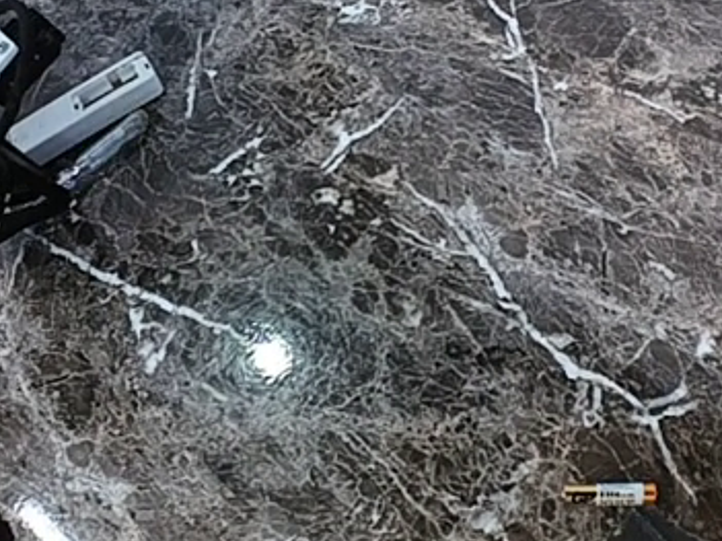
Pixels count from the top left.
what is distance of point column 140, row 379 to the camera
14.5 inches

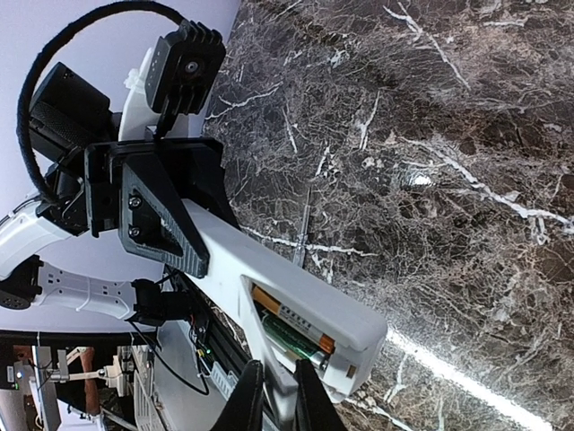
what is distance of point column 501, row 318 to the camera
7.6 inches

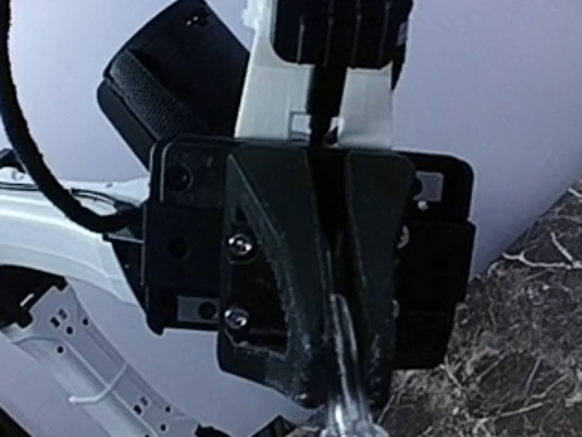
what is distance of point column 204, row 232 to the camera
7.5 inches

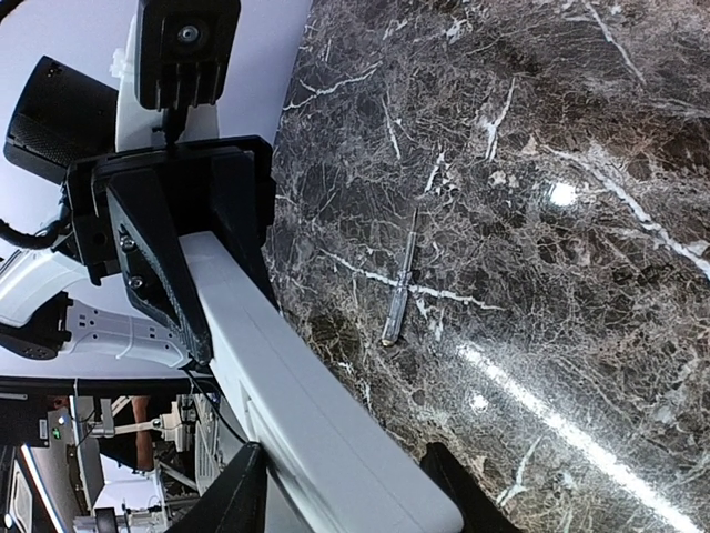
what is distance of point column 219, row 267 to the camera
5.1 inches

